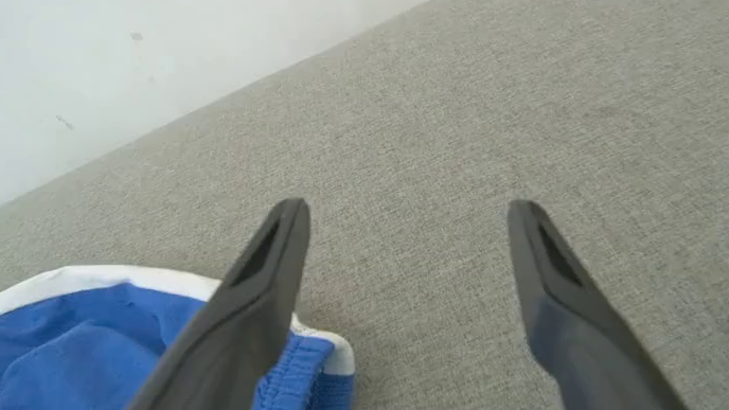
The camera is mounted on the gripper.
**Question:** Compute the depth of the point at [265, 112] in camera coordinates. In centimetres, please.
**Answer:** 39.0 cm, roughly.

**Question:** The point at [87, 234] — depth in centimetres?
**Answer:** Approximately 36.0 cm.

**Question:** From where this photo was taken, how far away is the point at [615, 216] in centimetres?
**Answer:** About 21.9 cm.

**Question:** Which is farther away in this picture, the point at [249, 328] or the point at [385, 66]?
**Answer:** Probably the point at [385, 66].

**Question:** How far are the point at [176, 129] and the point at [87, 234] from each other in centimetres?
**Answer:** My estimate is 11.5 cm.

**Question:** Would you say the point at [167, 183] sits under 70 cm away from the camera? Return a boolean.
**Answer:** True

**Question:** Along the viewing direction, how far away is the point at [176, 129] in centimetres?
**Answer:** 43.8 cm or so.

